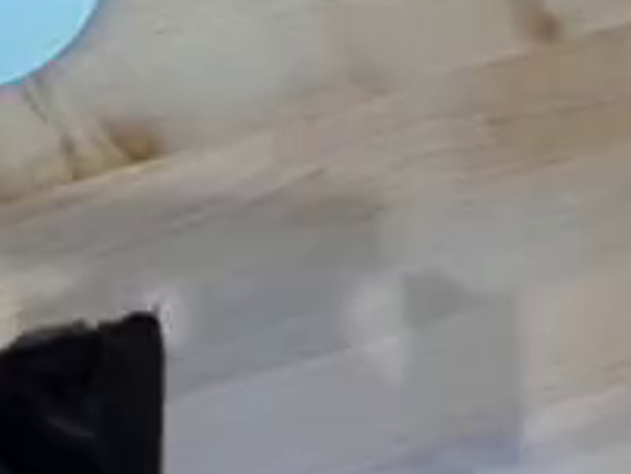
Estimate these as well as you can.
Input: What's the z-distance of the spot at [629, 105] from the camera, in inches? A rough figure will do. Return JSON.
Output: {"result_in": 19}
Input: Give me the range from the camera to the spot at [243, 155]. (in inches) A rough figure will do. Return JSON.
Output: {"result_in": 18}
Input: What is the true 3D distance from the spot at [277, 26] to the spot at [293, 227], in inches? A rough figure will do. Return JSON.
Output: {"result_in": 3}
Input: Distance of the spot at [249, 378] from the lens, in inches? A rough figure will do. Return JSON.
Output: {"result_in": 17}
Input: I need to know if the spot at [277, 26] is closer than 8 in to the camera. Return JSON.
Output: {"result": false}
